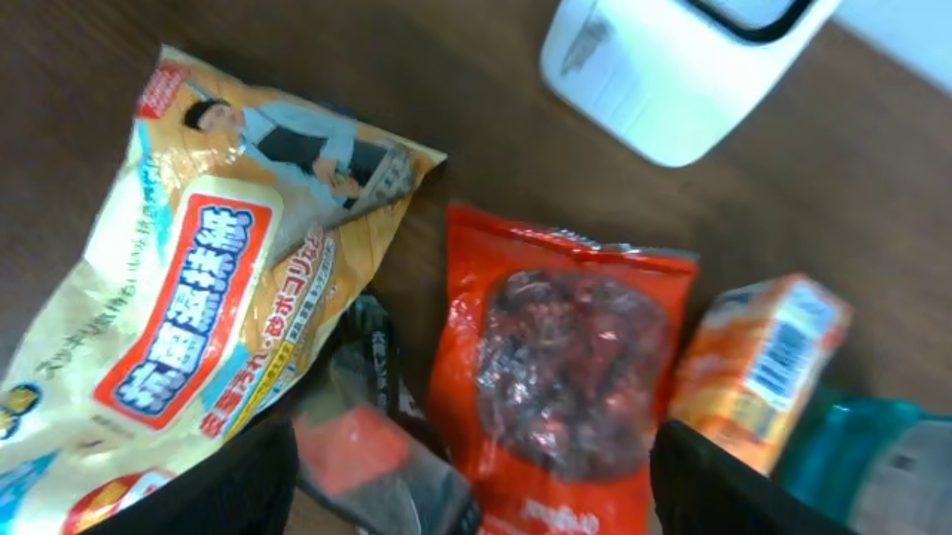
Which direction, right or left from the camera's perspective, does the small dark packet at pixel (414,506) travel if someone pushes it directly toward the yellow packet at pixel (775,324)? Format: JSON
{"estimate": "right"}
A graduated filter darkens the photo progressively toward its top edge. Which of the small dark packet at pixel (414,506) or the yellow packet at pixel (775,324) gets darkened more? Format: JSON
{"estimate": "the yellow packet"}
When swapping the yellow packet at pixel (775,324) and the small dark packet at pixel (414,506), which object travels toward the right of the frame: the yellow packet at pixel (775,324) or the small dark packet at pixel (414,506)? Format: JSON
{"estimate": "the small dark packet"}
